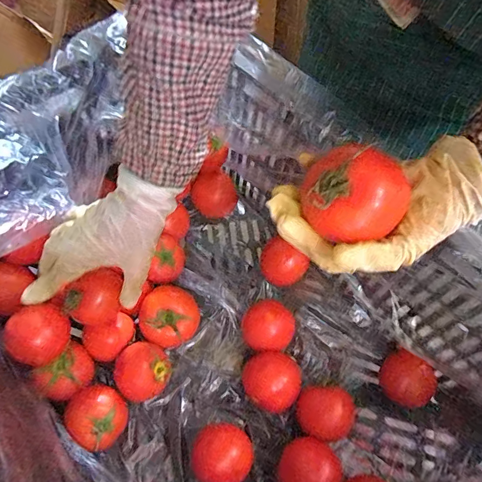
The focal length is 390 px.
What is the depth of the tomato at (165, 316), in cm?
47.3
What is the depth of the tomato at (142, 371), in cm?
45.0
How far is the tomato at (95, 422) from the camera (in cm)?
42.4
